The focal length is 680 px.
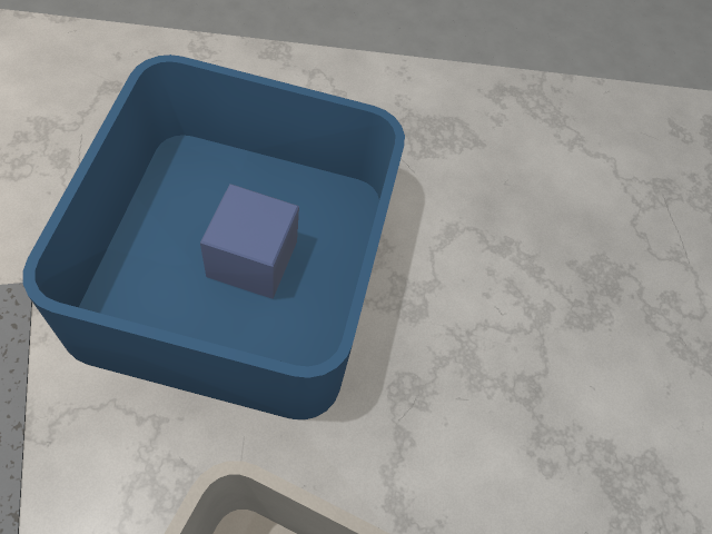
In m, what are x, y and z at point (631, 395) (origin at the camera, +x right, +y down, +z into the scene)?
(0.132, 0.061, 0.325)

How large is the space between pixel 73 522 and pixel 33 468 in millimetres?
29

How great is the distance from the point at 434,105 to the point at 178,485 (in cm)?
25.0

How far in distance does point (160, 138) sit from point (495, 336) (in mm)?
201

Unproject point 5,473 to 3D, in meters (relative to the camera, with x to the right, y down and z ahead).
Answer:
(-0.143, 0.084, 0.277)

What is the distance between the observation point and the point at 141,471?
11.21 inches

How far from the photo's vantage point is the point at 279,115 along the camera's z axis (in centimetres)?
33.5

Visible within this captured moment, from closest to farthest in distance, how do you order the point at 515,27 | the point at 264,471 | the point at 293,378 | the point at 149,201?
the point at 264,471 → the point at 293,378 → the point at 149,201 → the point at 515,27

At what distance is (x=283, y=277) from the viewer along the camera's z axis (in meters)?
0.332

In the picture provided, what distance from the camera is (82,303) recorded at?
31.4cm

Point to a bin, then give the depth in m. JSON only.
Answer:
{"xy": [166, 210], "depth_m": 0.342}

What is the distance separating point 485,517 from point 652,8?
197.9 centimetres

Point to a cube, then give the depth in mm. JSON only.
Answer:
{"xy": [250, 240], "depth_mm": 300}

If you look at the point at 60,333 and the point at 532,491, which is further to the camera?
the point at 532,491

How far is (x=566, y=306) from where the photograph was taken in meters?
0.345

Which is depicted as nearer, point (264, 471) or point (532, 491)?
point (264, 471)

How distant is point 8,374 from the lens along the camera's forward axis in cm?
29.7

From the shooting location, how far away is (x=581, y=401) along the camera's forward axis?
321mm

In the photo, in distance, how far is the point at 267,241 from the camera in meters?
0.301
